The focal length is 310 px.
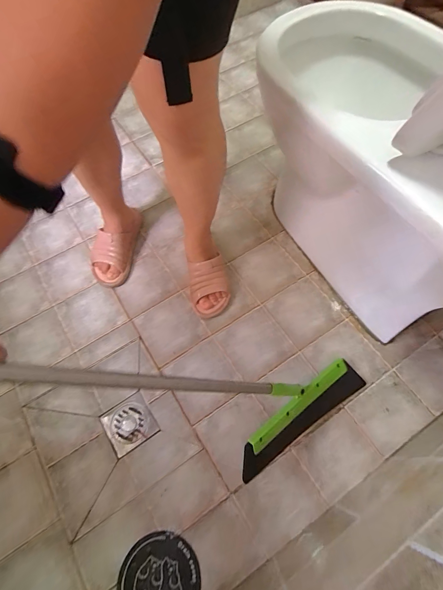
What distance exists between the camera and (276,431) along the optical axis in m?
0.580

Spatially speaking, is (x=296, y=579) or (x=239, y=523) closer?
(x=296, y=579)

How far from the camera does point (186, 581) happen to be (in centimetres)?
56.4

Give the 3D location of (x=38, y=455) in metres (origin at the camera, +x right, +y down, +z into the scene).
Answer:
(-0.388, 0.341, 0.667)

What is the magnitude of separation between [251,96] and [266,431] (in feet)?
3.891

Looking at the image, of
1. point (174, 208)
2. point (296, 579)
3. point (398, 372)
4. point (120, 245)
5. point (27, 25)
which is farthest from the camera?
point (174, 208)

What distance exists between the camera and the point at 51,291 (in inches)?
33.27

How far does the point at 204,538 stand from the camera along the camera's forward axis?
594 millimetres

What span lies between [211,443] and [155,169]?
835 millimetres

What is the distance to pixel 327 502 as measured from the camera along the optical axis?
2.004ft

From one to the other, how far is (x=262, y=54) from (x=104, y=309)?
65.3 cm

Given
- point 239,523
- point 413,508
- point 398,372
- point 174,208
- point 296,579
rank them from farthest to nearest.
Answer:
1. point 174,208
2. point 398,372
3. point 239,523
4. point 296,579
5. point 413,508

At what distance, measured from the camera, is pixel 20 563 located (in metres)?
0.577

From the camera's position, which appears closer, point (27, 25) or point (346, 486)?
point (27, 25)

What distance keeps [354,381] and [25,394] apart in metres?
0.760

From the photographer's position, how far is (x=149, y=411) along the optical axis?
2.320 feet

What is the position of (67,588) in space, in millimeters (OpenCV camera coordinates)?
(-276, 526, 562)

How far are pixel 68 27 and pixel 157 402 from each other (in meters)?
0.676

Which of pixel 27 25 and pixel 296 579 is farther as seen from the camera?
pixel 296 579

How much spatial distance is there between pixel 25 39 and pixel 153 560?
0.751 metres

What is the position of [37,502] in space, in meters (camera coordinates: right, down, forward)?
(-0.363, 0.410, 0.618)

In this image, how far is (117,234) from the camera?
2.681 feet

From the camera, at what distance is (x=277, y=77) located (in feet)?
1.787
